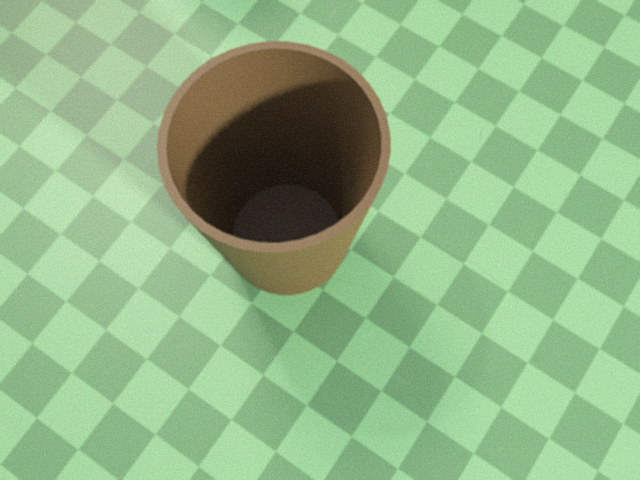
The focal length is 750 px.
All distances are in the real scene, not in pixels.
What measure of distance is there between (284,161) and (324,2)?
0.100 metres

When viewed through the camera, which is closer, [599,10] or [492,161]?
[492,161]

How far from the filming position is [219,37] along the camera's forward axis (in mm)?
360

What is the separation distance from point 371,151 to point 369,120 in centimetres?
1.1

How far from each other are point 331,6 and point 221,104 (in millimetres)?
126

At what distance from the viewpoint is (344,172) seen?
29.4cm

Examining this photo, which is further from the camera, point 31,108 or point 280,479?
point 31,108

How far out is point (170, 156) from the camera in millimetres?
242

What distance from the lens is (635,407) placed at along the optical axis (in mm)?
303

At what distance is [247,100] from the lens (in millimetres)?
272

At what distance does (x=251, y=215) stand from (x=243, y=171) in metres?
0.025

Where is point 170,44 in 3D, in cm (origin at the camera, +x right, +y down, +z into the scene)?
(-7.1, -9.3, 35.9)

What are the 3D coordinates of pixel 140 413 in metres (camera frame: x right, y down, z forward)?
(-0.072, 0.070, 0.303)

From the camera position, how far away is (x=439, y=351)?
310mm

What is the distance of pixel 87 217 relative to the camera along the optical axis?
1.084 feet

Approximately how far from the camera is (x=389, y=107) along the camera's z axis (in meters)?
0.347

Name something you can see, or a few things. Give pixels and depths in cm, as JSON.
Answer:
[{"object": "cup", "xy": [275, 160], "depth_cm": 31.2}]

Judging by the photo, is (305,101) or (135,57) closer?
(305,101)
